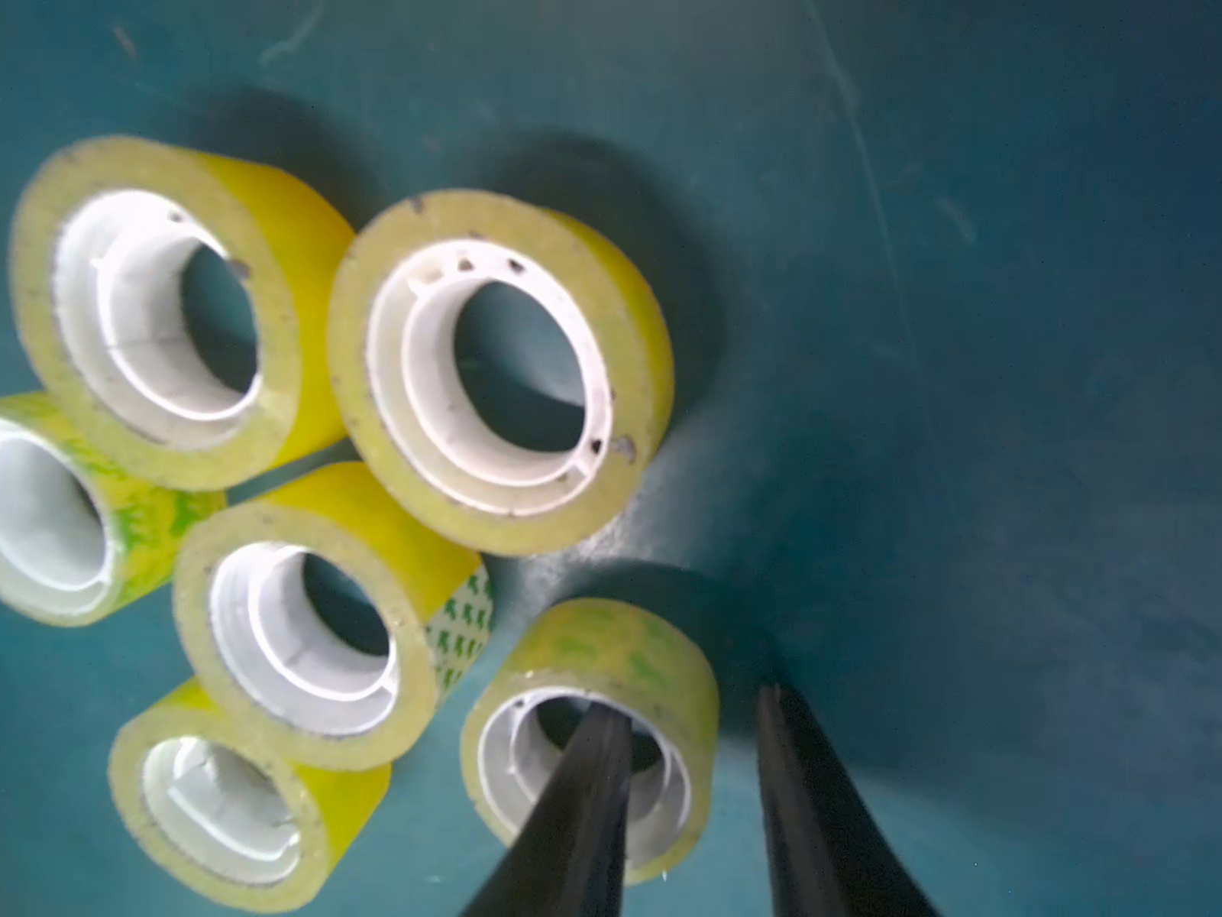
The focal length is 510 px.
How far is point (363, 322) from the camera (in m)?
0.073
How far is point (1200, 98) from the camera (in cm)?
6.5
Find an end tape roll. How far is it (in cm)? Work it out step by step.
Pixel: (125, 202)
Edges: (169, 485), (185, 149)
Apparent span = √((185 − 169)² + (485 − 149)²) = 336 px
Actual span ≈ 5.0 cm
Distance from the camera = focal length × actual span ÷ apparent span = 510 × 5.0 ÷ 336 = 7.6 cm
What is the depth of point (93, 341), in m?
0.083
